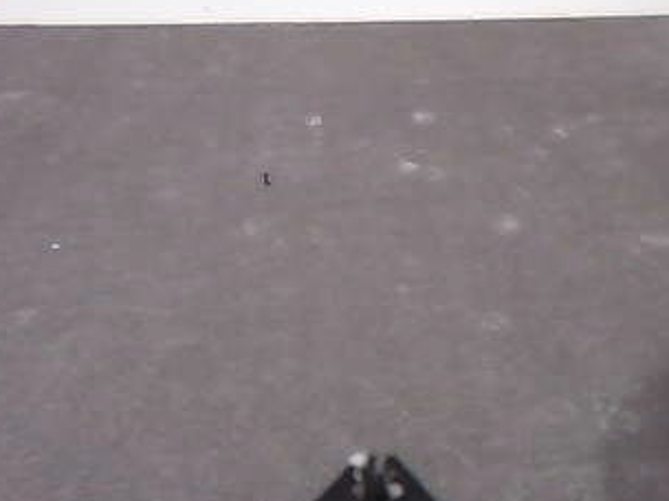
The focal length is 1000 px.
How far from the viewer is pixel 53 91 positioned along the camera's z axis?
639 mm

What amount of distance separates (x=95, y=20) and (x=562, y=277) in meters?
0.47

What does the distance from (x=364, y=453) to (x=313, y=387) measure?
42 millimetres

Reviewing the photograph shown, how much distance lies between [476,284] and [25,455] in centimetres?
19.8

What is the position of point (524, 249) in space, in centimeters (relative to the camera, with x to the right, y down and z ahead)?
(8.8, -0.1, 45.9)

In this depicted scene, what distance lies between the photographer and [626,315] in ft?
1.34

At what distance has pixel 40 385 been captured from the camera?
368mm

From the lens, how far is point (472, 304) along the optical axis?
1.370 feet

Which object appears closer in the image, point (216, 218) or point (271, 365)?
point (271, 365)

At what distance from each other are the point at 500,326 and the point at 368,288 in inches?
2.40

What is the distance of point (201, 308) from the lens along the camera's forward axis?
0.41 m

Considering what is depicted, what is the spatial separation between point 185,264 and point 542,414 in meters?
0.18

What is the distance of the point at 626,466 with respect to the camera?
1.072ft

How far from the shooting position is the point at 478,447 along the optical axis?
337 mm

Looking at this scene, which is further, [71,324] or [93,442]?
[71,324]

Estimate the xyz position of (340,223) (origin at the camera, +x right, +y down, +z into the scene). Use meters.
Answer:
(0.003, -0.013, 0.484)

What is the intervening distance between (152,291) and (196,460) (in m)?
0.11

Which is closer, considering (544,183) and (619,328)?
(619,328)

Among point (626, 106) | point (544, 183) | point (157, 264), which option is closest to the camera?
point (157, 264)

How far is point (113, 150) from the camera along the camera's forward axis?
0.56 meters

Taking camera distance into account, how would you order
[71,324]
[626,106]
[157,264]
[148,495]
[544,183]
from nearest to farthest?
1. [148,495]
2. [71,324]
3. [157,264]
4. [544,183]
5. [626,106]

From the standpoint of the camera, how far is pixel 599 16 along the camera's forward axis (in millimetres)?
779

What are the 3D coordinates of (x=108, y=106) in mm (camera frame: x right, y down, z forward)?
(-136, -87, 616)
